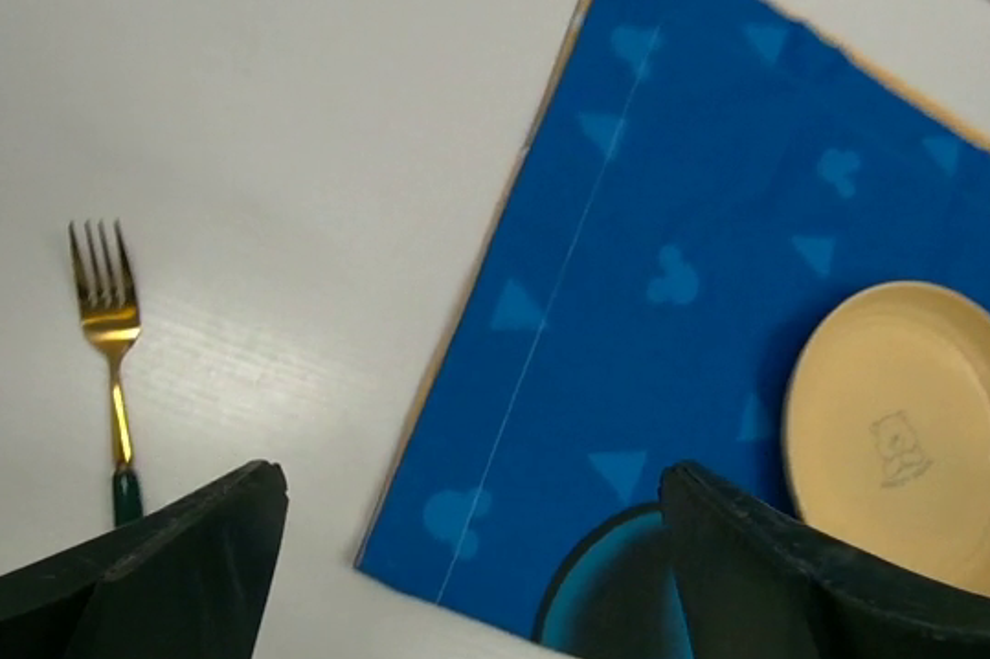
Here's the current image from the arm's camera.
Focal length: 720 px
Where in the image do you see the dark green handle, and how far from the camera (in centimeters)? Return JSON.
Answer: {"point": [127, 496], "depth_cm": 30.7}
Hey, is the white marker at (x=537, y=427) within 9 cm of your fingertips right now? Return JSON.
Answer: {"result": null}
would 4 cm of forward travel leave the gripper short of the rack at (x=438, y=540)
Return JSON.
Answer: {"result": null}
